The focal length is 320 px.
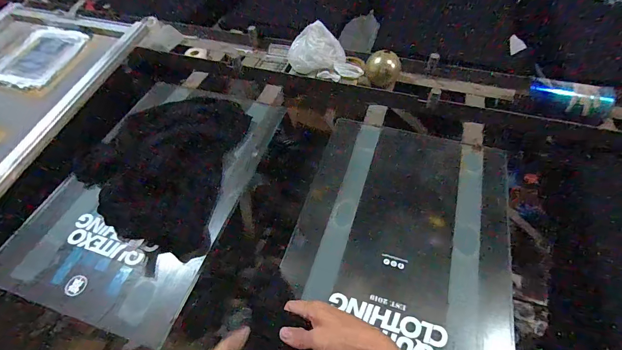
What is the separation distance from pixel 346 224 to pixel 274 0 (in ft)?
2.76

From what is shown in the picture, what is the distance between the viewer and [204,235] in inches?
25.71

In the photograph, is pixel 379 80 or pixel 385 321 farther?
pixel 379 80

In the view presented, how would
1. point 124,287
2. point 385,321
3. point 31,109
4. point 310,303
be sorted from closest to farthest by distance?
point 310,303
point 385,321
point 124,287
point 31,109

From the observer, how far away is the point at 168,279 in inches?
23.83

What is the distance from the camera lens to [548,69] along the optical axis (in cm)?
80.7

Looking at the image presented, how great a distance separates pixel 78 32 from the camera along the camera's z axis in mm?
1102

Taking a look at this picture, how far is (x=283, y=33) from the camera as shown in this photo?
45.17 inches

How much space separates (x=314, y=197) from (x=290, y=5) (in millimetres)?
759

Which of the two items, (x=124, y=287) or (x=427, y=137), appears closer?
(x=124, y=287)

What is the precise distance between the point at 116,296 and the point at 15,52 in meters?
0.97

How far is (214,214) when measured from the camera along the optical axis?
0.68m

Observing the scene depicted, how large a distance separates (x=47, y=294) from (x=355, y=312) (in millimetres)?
570

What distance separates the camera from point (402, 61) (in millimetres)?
930

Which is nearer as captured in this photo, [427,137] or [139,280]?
[139,280]

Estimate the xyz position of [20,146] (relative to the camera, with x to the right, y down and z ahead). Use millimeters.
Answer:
(-675, -65, 745)

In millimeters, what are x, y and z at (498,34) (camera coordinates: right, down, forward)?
(502, -376, 857)

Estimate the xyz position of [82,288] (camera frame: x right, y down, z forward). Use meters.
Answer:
(-0.424, 0.210, 0.595)

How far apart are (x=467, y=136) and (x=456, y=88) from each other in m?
0.18

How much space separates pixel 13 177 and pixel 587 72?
1363mm

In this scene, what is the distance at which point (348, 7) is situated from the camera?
3.520 feet

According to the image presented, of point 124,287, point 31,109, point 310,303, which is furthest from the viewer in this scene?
point 31,109

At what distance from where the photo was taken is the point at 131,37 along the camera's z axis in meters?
1.02
